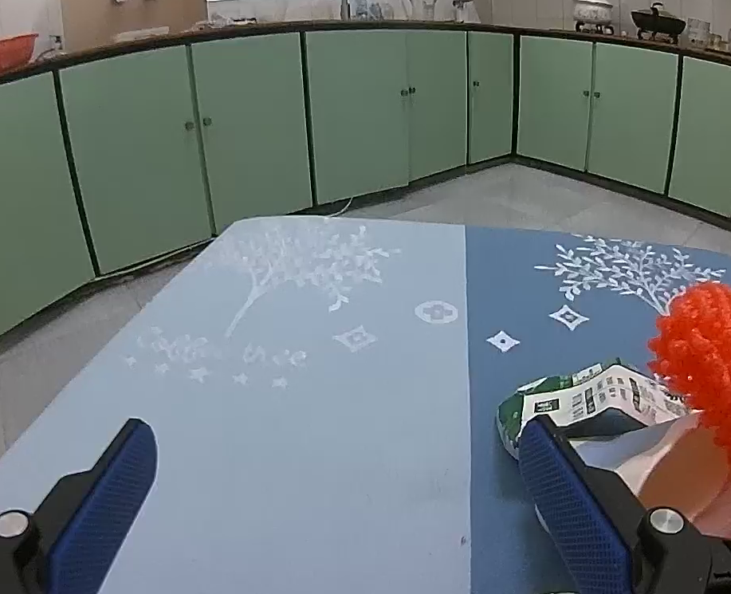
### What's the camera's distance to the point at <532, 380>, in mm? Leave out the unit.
298

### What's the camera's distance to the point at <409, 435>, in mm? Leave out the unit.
263

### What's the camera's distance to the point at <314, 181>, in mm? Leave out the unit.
1830

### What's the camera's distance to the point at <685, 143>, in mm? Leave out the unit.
1799

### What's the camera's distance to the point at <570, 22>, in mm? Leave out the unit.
2422

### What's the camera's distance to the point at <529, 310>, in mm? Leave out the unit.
368

